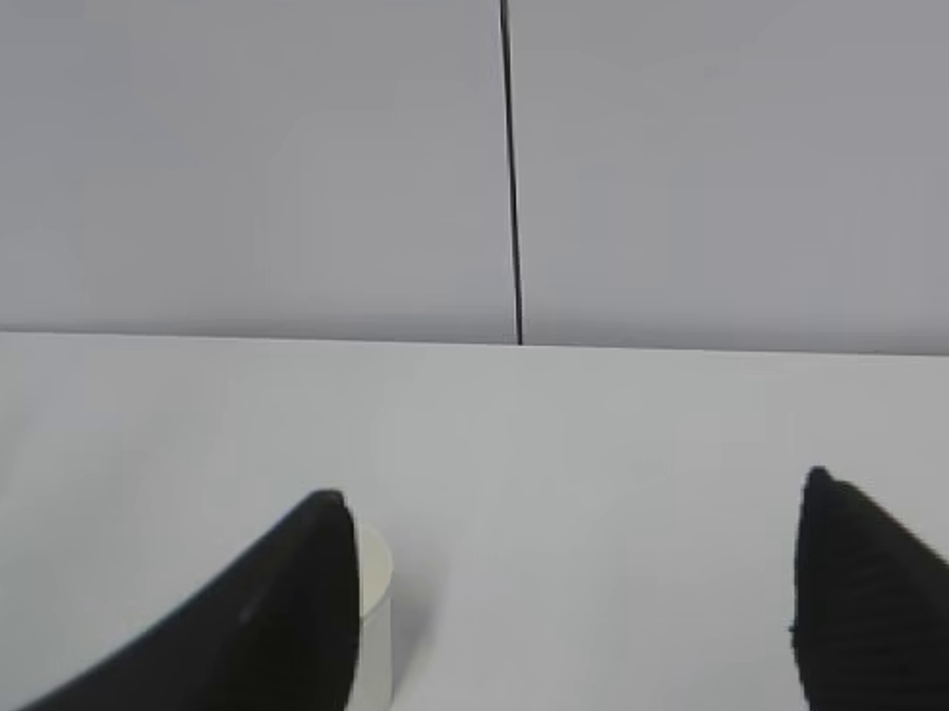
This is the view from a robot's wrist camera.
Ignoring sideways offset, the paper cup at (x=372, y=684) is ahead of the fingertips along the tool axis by 22.9 centimeters.
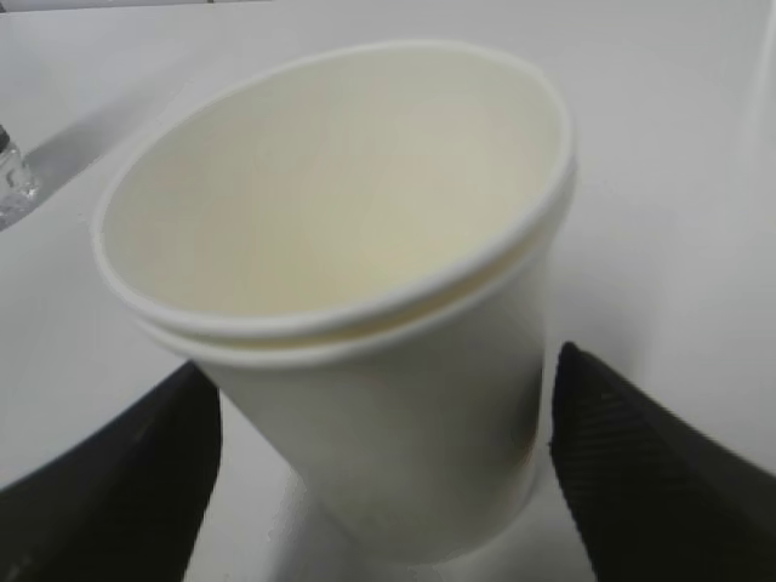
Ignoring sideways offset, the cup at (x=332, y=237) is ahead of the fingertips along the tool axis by 2.5 centimeters.
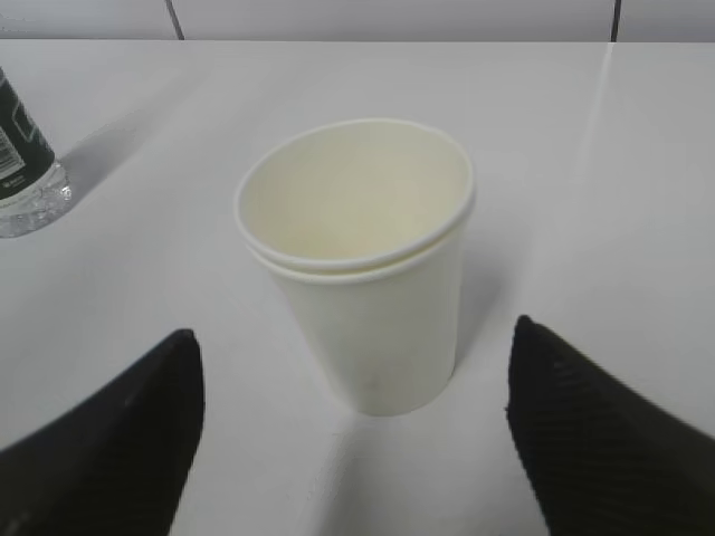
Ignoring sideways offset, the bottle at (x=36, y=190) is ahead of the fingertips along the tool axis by 22.0 centimeters.
